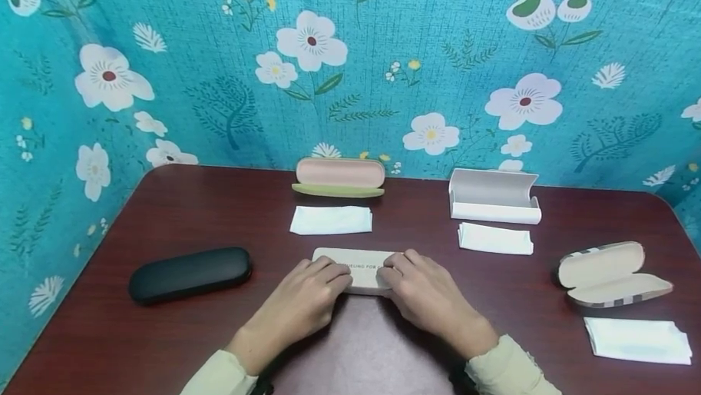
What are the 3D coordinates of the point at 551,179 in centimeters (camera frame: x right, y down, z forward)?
(39.1, -3.8, 66.2)

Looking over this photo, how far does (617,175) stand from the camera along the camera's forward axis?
0.62 m

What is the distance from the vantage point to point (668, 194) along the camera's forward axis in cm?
66.5

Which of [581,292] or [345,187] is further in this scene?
[345,187]

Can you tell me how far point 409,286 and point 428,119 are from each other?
0.30 meters

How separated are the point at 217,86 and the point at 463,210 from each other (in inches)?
17.52

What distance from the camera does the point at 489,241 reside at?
583 mm

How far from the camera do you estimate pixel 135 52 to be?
1.783ft

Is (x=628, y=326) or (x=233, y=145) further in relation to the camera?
(x=233, y=145)

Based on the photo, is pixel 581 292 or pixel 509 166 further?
pixel 509 166

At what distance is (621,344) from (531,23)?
19.78 inches

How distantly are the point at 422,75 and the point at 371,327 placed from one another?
0.40 metres

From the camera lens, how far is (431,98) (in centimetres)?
53.8

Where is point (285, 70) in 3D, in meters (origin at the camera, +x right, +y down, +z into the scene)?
(-0.090, -0.200, 0.523)

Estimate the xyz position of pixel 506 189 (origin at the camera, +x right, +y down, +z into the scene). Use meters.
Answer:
(0.297, -0.017, 0.661)

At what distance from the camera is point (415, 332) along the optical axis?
512 mm

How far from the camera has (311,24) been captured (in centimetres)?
46.6

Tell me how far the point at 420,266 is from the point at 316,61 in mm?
342

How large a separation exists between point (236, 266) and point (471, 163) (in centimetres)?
43.6

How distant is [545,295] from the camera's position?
538 millimetres

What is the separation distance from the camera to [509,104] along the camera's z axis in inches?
20.99
